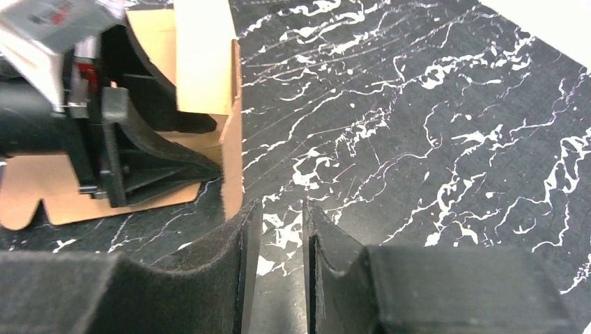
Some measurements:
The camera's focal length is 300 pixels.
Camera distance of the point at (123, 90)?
About 158 mm.
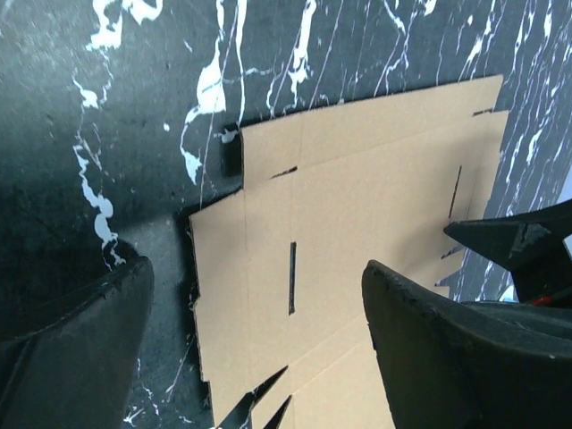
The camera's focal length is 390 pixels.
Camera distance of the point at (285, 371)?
About 245 mm.
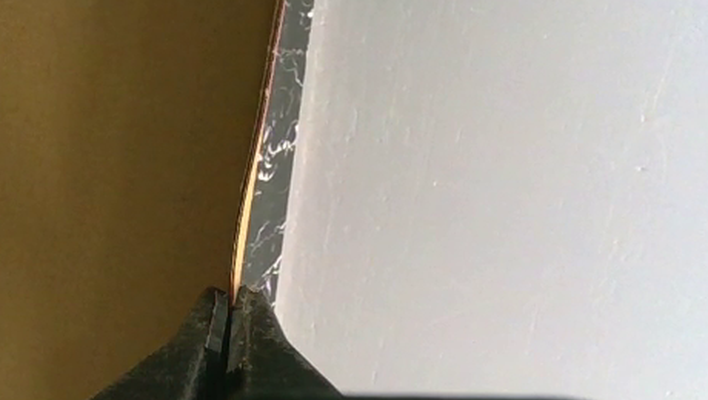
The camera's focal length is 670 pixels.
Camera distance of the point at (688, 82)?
About 561 mm.
